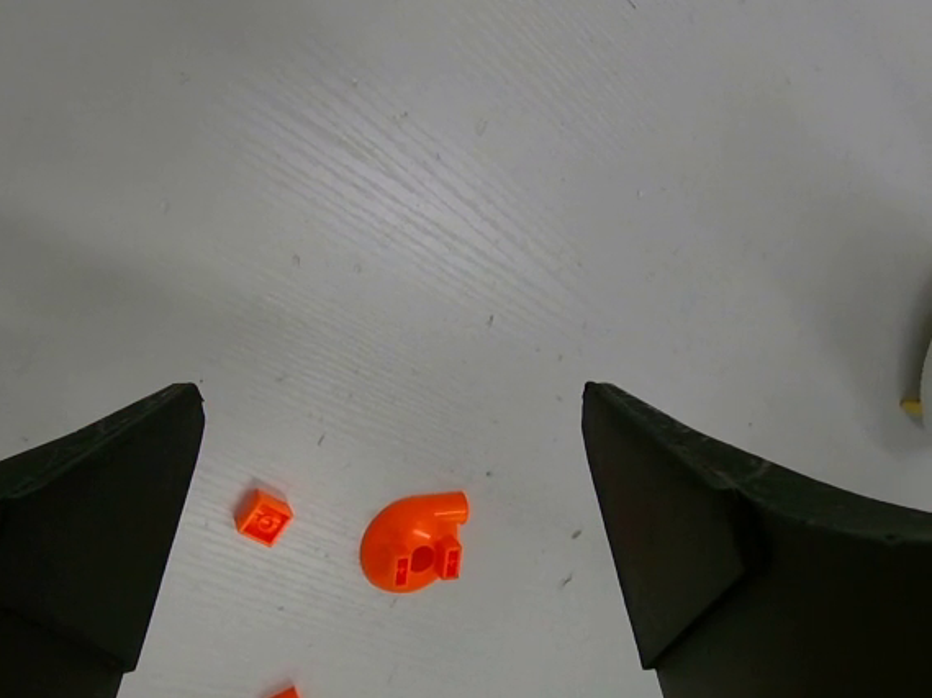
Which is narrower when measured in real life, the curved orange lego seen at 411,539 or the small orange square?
the small orange square
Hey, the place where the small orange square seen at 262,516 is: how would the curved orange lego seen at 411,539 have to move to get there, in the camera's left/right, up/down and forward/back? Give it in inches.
2.3 in left, 0.7 in up and 1.0 in back
